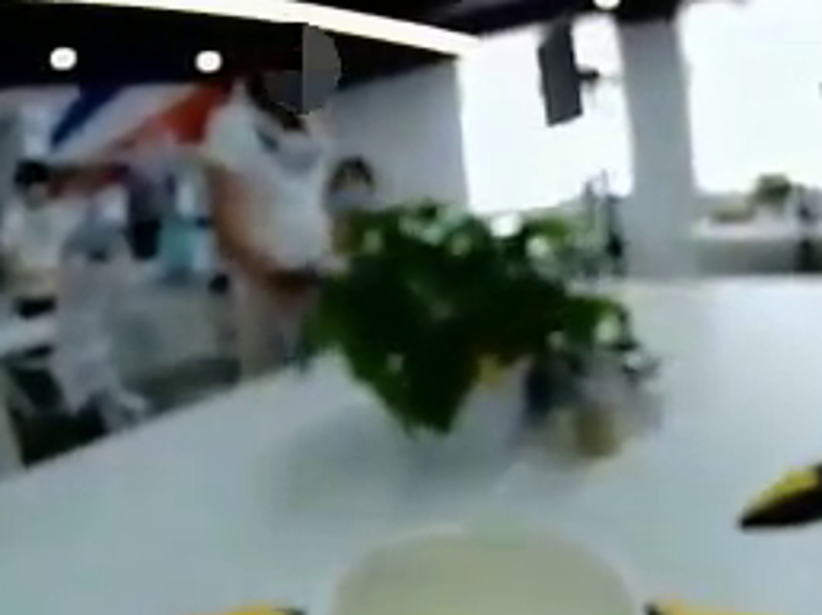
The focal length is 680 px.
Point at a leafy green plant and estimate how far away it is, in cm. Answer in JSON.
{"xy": [438, 304], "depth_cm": 71.2}
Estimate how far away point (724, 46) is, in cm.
480.2
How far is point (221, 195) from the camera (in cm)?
158.4
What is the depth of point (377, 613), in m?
0.107
